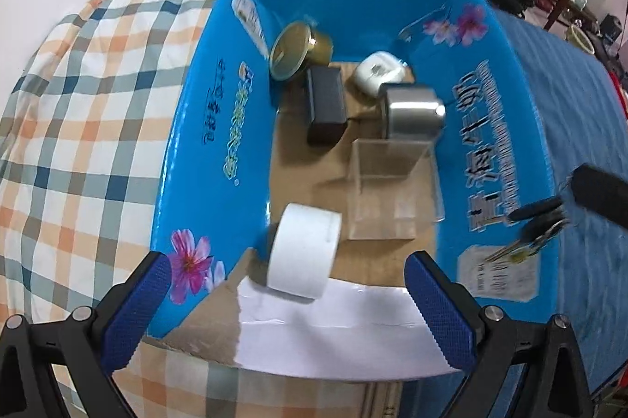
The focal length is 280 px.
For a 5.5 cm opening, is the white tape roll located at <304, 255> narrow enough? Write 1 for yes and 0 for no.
1

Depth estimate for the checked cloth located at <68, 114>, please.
30.3 cm

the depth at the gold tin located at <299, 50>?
23.5 cm

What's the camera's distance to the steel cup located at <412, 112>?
20.1 cm

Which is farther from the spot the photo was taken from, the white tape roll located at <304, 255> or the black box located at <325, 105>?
The black box

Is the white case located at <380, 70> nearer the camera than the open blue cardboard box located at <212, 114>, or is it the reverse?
The open blue cardboard box

